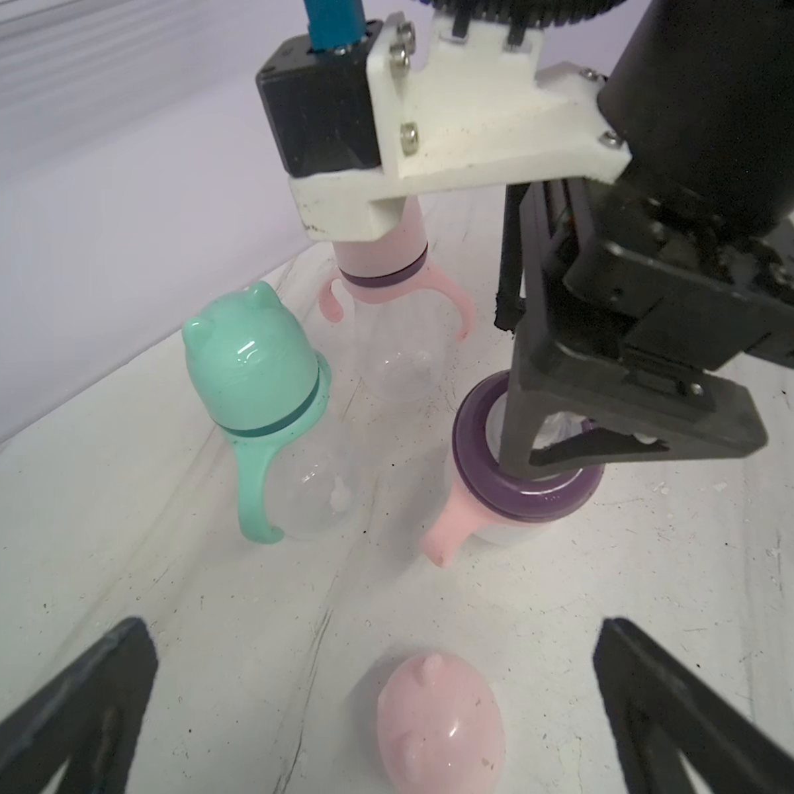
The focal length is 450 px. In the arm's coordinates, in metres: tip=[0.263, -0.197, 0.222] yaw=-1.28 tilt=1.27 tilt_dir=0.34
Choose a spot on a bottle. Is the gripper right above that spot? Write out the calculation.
Bottle: at (257, 370)
Going straight down, the gripper lands at: (443, 769)
Error right in the image ≈ -0.069 m
Error up in the image ≈ 0.135 m
Image right, in the arm's axes = (cos(yaw), sin(yaw)) = (cos(-1.28), sin(-1.28)) = (0.287, -0.958)
Image up, in the arm's axes = (-sin(yaw), cos(yaw)) = (0.958, 0.287)
Move = error right * image right + error up * image up = -0.069 * (0.287, -0.958) + 0.135 * (0.958, 0.287) = (0.110, 0.105) m
New position = tip + move = (0.263, -0.197) + (0.110, 0.105) = (0.373, -0.092) m
Distance to move = sqrt(0.110^2 + 0.105^2) = 0.152 m
Lined up (within 0.02 m)? 0.152 >= 0.02, so no
